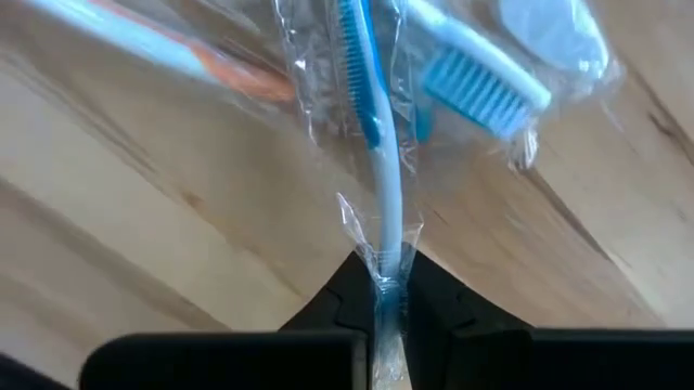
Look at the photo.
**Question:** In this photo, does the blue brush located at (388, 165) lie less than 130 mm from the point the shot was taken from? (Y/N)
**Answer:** Y.

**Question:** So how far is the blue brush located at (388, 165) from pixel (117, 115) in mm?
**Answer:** 86

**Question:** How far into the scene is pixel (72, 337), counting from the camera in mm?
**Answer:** 155

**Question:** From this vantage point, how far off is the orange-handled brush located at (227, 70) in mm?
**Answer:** 95

